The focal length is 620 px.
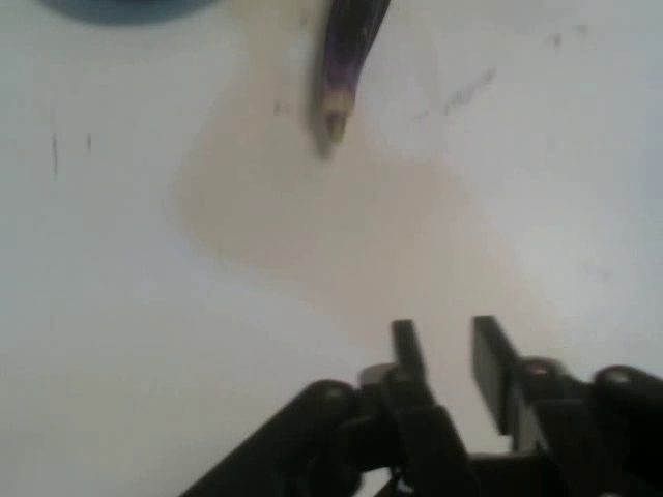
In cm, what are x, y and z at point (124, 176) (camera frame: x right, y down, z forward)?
(-14.1, -4.8, 42.8)

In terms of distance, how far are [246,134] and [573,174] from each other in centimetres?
22.2

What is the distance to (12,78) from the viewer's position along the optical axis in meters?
0.448

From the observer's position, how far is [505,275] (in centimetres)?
40.5

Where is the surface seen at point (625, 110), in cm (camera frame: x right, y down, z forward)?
(19.9, -9.4, 43.0)

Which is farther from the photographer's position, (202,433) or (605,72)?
(605,72)

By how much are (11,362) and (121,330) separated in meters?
0.070

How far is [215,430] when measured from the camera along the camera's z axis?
0.386 metres

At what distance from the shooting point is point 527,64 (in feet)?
1.446

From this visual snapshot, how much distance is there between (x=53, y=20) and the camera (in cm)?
45.8

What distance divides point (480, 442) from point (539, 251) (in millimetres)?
127

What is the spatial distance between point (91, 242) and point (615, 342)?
0.342 metres

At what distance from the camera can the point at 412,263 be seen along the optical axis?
0.408 meters

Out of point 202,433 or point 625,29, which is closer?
point 202,433

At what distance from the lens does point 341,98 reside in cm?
40.3

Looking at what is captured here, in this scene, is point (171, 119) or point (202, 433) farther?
point (171, 119)

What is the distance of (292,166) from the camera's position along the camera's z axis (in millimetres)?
427

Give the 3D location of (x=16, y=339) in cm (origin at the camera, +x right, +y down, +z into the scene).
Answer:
(-20.1, 5.8, 40.2)

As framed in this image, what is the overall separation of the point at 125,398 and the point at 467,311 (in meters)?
0.221

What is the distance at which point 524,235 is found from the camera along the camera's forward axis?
0.411m

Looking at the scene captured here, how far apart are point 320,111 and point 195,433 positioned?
0.748ft
